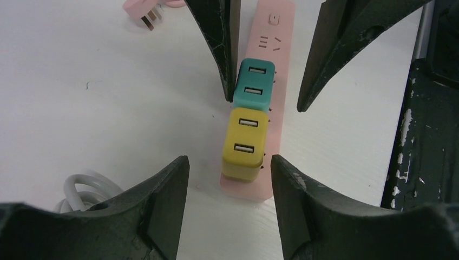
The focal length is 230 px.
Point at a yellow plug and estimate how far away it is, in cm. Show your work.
Pixel: (244, 142)
Endpoints: (238, 179), (252, 109)
Size in the image = sqrt((252 - 238)^2 + (179 - 109)^2) = 71 px
Actual size: about 4.7 cm
Depth = focal length * actual size / size in the image = 230 * 4.7 / 71 = 15.2 cm
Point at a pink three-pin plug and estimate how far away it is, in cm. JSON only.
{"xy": [142, 12], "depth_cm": 25.3}
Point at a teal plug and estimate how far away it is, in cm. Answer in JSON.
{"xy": [253, 83], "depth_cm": 16.2}
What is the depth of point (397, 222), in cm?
4.1
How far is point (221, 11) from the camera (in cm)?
10.5
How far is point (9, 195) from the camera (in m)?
0.19
